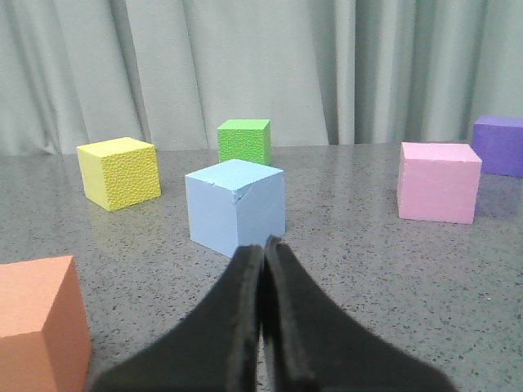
### After turning the image 90 degrees counterclockwise, is the orange cube at (44, 330) below or above the purple cube at (498, 134)? Answer in JSON.
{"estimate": "below"}

### Suppose a straight sweep across the picture passes the purple cube at (498, 134) and then the orange cube at (44, 330). Does it end on the left or right side? Answer in JSON.
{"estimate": "left"}

### Moving at the same steady speed straight from the camera, which could the gripper reach last, the orange cube at (44, 330) or the yellow cube at (118, 167)? Answer in JSON.
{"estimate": "the yellow cube"}

### If an ultrasonic sensor beside the lens pinged both, which echo would return last: the yellow cube at (118, 167) or the orange cube at (44, 330)? Answer in JSON.
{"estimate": "the yellow cube"}

